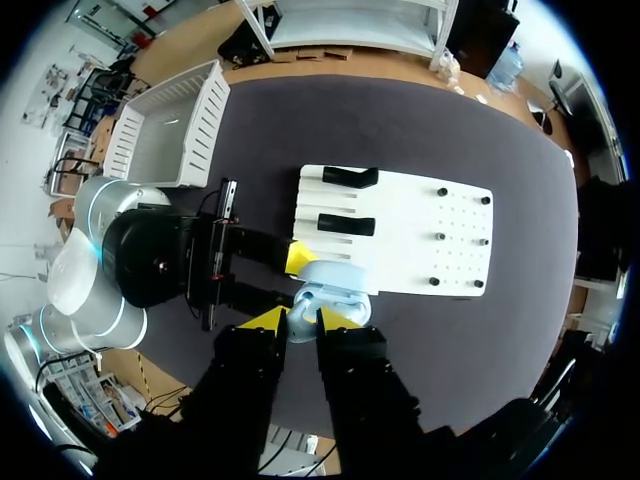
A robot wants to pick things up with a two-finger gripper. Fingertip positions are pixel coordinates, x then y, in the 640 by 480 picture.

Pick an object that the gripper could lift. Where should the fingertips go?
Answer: [[343, 242], [347, 209]]

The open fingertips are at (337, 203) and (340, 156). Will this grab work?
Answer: Yes

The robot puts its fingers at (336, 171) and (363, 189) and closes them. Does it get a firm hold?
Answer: No

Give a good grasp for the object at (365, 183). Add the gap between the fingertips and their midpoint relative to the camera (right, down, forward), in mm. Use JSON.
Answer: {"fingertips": [[348, 195], [351, 165]], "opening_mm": 42, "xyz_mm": [55, -69, 264]}

